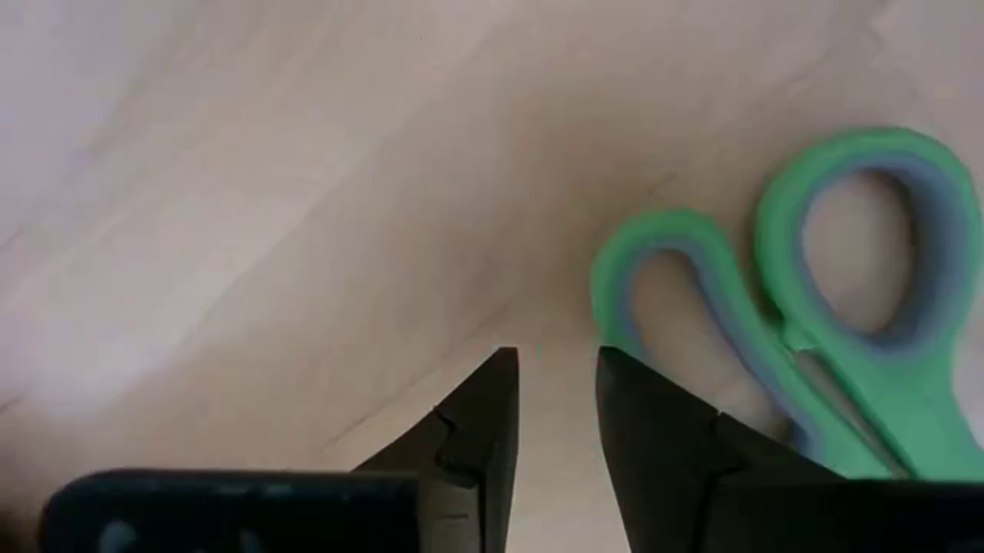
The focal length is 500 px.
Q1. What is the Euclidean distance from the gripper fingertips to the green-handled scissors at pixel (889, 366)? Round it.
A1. roughly 3 inches

